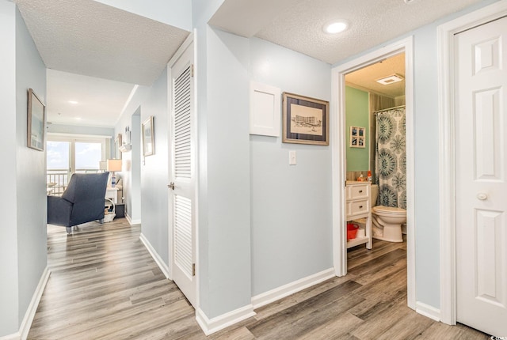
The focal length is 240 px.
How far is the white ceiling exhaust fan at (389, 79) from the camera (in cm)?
332.0
